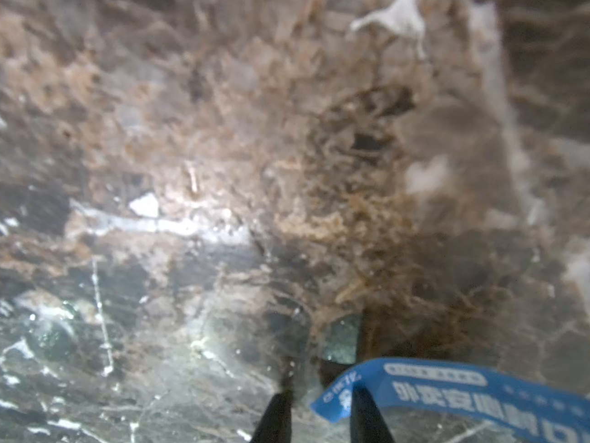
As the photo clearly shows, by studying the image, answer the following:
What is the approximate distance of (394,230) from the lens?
0.214 ft

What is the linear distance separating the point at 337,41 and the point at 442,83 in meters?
0.02

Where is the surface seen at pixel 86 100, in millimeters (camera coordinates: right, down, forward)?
(-40, -22, 64)

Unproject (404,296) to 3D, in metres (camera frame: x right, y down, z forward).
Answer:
(0.027, 0.017, 0.072)

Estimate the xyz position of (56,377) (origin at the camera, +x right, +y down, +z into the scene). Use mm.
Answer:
(-81, 50, 110)

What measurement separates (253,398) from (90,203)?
7.1 centimetres

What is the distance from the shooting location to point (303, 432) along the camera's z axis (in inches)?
4.07

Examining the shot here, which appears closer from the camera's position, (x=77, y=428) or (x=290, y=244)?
(x=290, y=244)

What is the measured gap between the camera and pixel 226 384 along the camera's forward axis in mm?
98

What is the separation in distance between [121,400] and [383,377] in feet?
0.30

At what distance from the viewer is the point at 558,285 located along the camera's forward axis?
0.06 m

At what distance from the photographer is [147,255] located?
3.13 inches

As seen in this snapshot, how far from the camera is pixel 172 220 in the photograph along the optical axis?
0.07 m

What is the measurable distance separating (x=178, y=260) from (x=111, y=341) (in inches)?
1.60

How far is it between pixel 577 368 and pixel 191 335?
0.11m

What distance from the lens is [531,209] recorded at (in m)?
0.06

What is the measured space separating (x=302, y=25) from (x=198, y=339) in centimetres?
7.9

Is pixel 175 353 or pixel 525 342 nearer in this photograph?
pixel 525 342

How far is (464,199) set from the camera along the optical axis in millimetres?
60

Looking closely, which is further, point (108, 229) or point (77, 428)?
point (77, 428)

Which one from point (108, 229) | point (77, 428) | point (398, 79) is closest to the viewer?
point (398, 79)

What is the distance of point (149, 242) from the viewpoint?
77mm

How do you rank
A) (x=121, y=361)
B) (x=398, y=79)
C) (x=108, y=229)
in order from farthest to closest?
(x=121, y=361), (x=108, y=229), (x=398, y=79)
